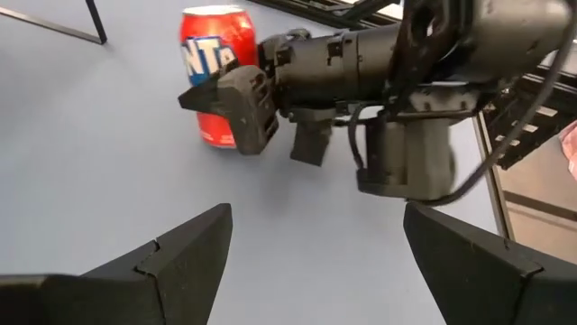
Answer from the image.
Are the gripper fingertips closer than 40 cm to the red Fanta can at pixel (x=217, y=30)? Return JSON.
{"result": true}
